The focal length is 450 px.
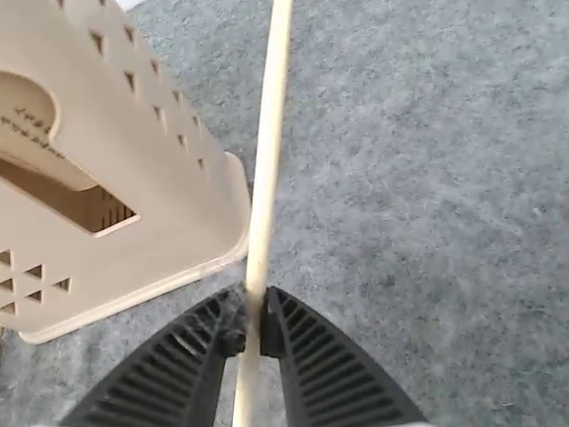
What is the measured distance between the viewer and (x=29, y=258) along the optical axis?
0.181 m

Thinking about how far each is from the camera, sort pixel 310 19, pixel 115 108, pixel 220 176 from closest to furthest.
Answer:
pixel 115 108
pixel 220 176
pixel 310 19

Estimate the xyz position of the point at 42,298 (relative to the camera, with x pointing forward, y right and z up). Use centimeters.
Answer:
(21.0, -11.4, -4.0)

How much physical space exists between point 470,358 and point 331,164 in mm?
101

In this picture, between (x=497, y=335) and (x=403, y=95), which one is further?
(x=403, y=95)

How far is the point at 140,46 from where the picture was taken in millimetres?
165

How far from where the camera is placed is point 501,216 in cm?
17.1

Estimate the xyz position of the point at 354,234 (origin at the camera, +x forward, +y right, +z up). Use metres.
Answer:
(0.192, 0.030, -0.009)

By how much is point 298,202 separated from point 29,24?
0.129m

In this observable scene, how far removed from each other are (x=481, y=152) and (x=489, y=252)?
43 mm

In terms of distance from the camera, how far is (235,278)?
0.674ft

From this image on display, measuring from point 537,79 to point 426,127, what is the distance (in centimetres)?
4.8

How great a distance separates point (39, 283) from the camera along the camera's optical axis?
0.649 feet

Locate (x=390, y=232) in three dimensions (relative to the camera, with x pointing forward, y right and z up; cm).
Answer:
(18.6, 4.3, -0.8)

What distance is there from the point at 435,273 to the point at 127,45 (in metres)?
0.137

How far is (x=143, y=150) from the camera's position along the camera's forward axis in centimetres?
15.0

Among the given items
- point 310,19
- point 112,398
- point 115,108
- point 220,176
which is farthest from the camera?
point 310,19

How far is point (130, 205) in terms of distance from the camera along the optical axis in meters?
0.166

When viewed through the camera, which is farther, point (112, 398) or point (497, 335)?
point (497, 335)

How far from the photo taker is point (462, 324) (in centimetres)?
16.0

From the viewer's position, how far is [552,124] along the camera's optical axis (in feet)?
0.596
